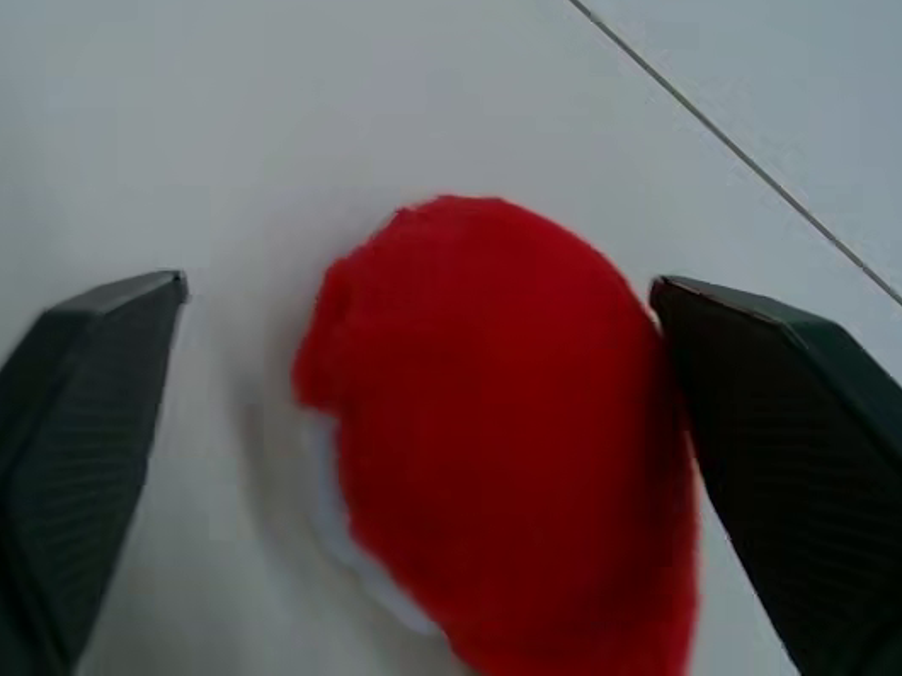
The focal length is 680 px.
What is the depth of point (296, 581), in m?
0.100
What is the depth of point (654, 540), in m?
0.081
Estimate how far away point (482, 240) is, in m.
0.092
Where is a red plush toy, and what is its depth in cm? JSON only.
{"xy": [484, 360], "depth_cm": 7.8}
